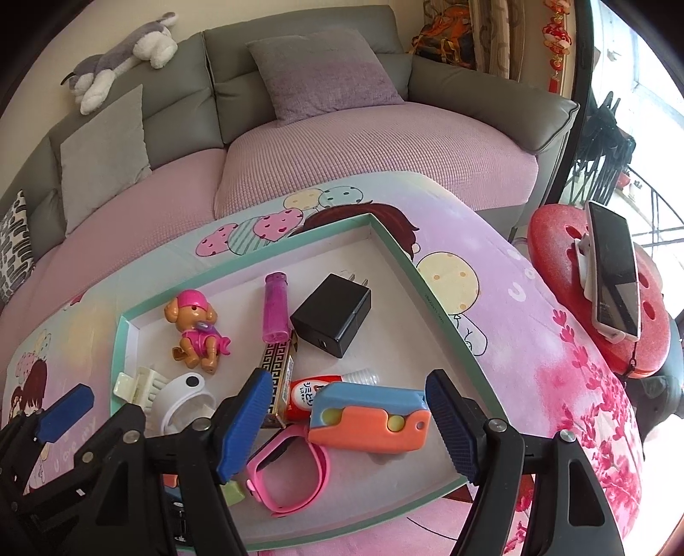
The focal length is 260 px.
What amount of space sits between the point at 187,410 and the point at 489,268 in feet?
0.972

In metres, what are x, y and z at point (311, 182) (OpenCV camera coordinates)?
(-0.058, -0.199, 0.405)

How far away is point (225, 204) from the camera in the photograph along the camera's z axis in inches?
16.24

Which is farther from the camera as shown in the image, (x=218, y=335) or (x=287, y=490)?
(x=218, y=335)

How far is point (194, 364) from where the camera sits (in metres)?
0.175

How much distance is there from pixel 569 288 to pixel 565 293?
12mm

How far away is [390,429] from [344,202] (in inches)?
10.29

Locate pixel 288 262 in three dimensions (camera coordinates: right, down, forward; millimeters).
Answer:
(-56, -38, 249)

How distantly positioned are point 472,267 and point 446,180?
31.4 centimetres

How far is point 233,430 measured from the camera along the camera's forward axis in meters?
0.072

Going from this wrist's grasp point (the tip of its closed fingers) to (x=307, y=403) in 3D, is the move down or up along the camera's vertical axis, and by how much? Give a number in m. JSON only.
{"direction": "down", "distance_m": 0.028}

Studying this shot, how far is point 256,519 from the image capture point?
12.8 cm

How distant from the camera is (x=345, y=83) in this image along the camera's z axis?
0.574 m

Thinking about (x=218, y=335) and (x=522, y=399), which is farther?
(x=218, y=335)

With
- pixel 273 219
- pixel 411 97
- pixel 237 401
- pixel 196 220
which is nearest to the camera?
pixel 237 401

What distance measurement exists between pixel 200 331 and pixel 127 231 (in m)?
0.415

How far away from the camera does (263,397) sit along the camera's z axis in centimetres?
10.1

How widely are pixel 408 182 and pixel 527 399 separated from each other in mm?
308

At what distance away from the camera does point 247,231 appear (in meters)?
0.301

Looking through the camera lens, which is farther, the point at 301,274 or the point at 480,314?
the point at 301,274

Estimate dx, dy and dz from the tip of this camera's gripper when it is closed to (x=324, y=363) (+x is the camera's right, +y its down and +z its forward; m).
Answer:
(-0.018, 0.009, 0.063)

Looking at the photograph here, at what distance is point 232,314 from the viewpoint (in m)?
0.225

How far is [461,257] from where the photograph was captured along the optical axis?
9.22 inches

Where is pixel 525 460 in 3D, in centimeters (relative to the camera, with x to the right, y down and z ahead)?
(5.6, 4.9, 5.7)

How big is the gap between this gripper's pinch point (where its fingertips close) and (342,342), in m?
0.049

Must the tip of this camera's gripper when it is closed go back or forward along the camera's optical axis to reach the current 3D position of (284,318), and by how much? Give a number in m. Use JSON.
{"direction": "forward", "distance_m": 0.060}

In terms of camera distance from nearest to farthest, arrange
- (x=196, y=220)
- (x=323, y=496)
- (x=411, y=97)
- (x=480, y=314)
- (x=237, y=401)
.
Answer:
(x=237, y=401) → (x=323, y=496) → (x=480, y=314) → (x=196, y=220) → (x=411, y=97)
